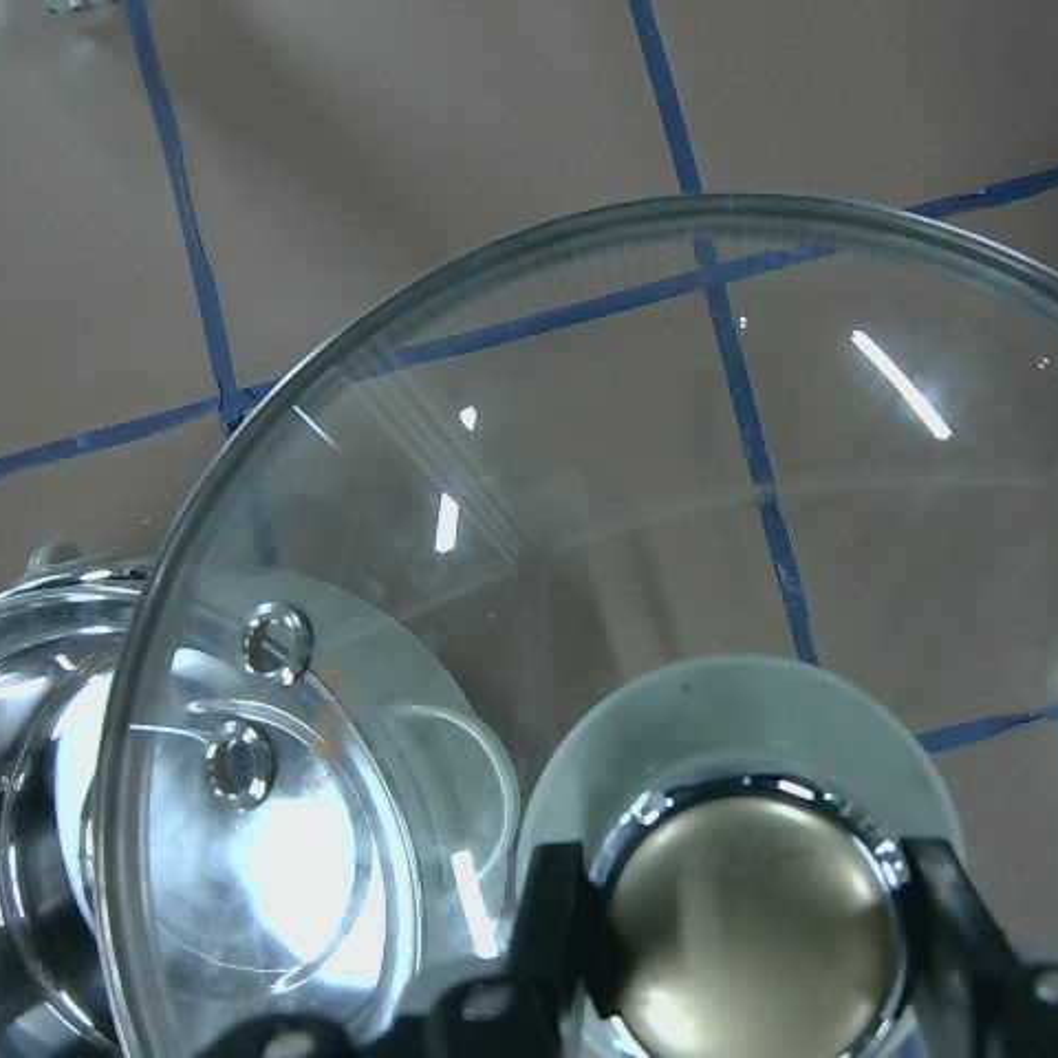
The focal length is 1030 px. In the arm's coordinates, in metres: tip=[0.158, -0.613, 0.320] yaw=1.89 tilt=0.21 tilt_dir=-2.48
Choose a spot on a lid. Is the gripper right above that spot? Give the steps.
Lid: at (832, 435)
Where the gripper would land: (739, 898)
Error right in the picture ≈ 0.043 m
Error up in the picture ≈ 0.126 m
Picture right, in the arm's axes = (cos(yaw), sin(yaw)) = (cos(1.89), sin(1.89)) = (-0.314, 0.949)
Picture up, in the arm's axes = (-sin(yaw), cos(yaw)) = (-0.949, -0.314)
Move = error right × picture right + error up × picture up = 0.043 × (-0.314, 0.949) + 0.126 × (-0.949, -0.314) = (-0.133, 0.001) m
Target = tip + move = (0.158, -0.613) + (-0.133, 0.001) = (0.025, -0.612) m
Distance to move = √((-0.133)² + 0.001²) = 0.133 m
Lined up (within 0.02 m)? 0.133 ≥ 0.02, so no
